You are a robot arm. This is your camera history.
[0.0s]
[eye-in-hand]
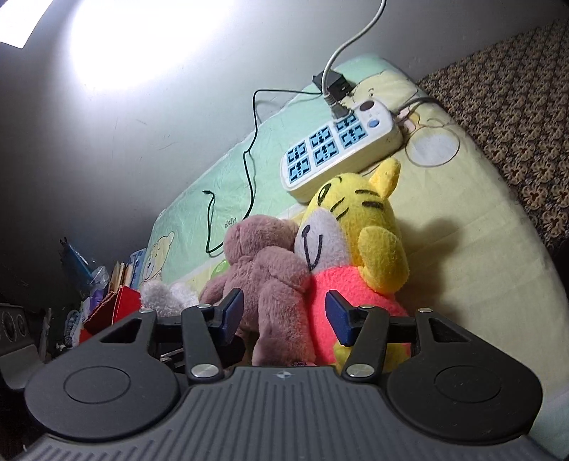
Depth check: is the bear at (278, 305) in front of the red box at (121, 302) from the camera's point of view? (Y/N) Y
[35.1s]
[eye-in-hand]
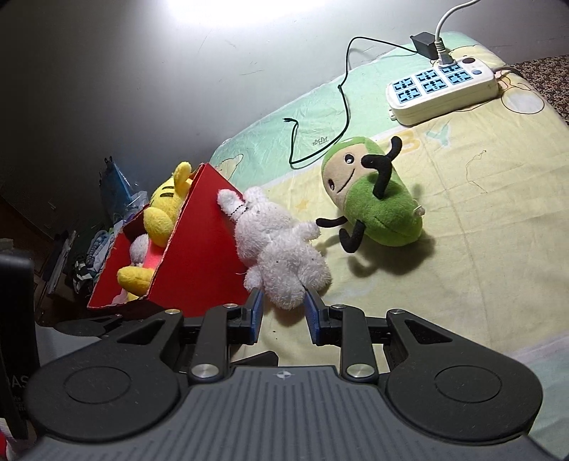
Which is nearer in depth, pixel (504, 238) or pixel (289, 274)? pixel (504, 238)
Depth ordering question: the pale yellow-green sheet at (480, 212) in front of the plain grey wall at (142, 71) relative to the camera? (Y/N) Y
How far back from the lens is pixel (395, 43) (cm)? 46.1 centimeters
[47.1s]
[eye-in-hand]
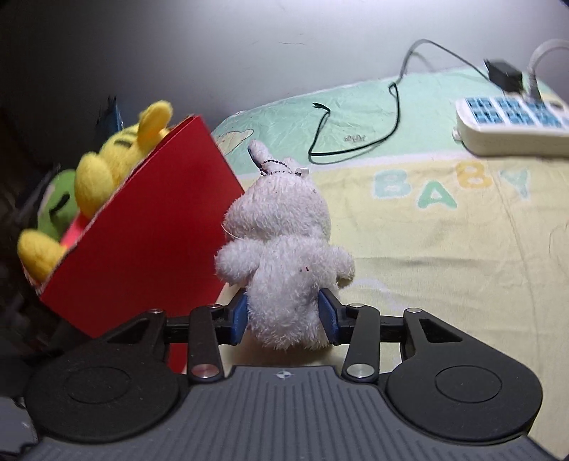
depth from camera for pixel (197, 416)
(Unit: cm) 4.0 centimeters
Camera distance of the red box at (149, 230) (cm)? 17.0 centimeters
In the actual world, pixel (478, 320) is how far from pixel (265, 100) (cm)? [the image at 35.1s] 68.5 centimeters
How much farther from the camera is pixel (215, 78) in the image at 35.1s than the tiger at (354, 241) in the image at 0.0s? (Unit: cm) 44.2 centimeters
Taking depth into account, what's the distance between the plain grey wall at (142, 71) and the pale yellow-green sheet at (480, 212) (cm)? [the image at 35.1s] 85.0 centimeters
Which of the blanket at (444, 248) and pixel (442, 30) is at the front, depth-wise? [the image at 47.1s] the blanket at (444, 248)
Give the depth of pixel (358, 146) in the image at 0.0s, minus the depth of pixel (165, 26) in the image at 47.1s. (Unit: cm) -22.5 centimeters
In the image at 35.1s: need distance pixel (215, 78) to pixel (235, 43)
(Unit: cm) 11.8 centimeters
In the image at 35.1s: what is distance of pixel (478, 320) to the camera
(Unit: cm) 15.3 centimeters
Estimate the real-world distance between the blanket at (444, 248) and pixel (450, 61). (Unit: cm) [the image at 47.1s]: 46.4 centimeters
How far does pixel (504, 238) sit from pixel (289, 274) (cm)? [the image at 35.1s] 20.7 centimeters
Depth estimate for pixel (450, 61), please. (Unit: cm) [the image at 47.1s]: 37.8 centimeters
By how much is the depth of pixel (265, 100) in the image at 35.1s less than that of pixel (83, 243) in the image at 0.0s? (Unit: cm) 20.2 centimeters
